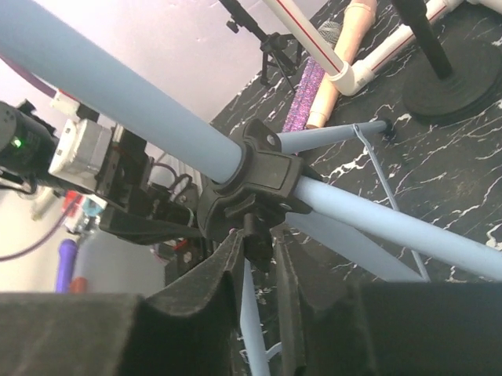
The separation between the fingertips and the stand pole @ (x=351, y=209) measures 40mm.
